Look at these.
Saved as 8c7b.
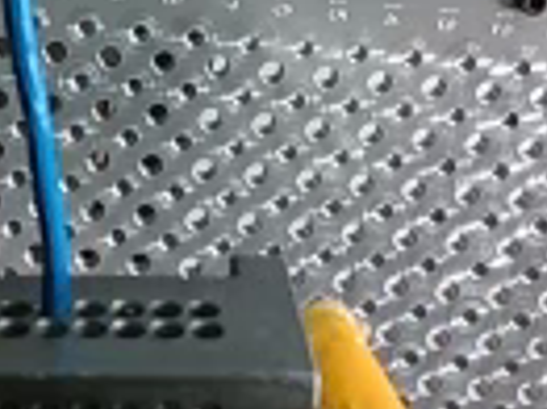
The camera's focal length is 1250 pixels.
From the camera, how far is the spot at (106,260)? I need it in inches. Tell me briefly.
I'd estimate 18.9 in.
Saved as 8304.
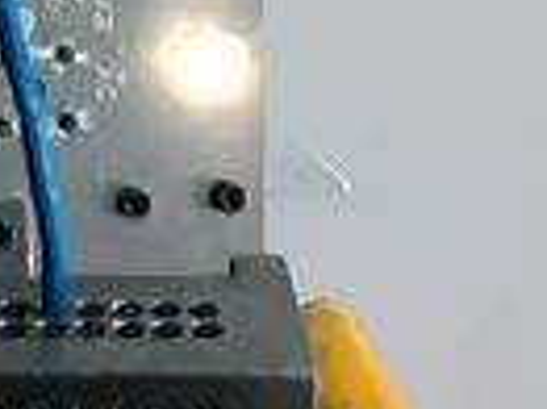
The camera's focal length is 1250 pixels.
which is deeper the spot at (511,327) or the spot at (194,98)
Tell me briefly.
The spot at (511,327) is the farther one.
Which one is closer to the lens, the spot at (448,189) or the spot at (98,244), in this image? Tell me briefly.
The spot at (98,244) is closer.
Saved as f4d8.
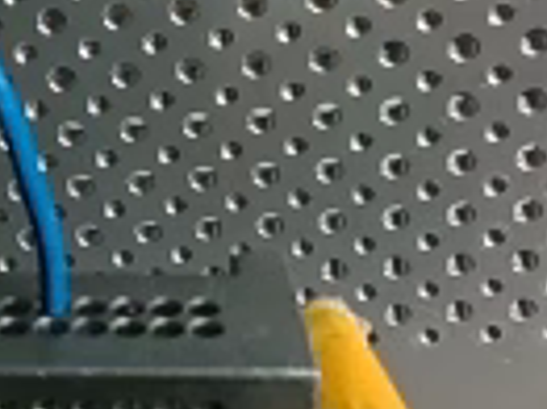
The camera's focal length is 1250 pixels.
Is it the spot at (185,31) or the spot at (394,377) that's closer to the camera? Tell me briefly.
That's the spot at (185,31).
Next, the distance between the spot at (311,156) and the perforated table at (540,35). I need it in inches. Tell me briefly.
Straight line: 3.0 in.
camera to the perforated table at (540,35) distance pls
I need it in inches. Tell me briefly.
15.1 in or so.
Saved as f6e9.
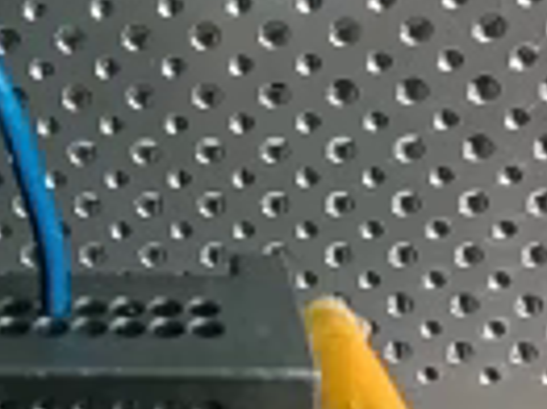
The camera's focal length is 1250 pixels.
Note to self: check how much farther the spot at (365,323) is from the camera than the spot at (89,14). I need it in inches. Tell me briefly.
The spot at (365,323) is 2.7 in farther back.
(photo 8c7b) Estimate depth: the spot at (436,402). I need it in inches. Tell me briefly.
That's 20.5 in.
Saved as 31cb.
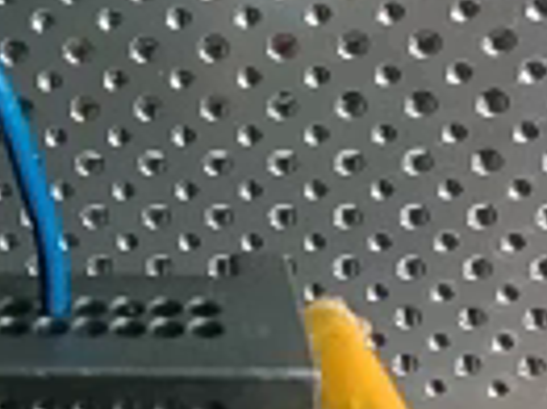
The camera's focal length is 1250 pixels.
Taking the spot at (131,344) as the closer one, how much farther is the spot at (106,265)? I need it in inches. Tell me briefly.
The gap is 11.8 in.
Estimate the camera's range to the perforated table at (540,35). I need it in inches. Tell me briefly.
About 14.5 in.
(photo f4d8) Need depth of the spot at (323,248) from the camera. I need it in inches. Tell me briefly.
That's 16.6 in.
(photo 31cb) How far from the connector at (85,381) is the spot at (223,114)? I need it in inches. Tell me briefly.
It's about 10.8 in.
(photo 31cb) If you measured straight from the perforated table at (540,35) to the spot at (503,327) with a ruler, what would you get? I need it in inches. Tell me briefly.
My estimate is 4.1 in.
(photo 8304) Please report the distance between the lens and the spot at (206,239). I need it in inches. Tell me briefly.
Its depth is about 15.1 in.
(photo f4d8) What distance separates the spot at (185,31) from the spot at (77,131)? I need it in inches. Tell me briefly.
roughly 2.1 in
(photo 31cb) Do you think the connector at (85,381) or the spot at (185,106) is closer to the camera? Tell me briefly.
The connector at (85,381), it seems.
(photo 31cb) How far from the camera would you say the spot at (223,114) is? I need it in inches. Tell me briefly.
That's 15.0 in.
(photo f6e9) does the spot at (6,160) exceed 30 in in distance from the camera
no
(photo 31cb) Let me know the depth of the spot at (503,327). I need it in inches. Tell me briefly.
Its depth is about 16.8 in.
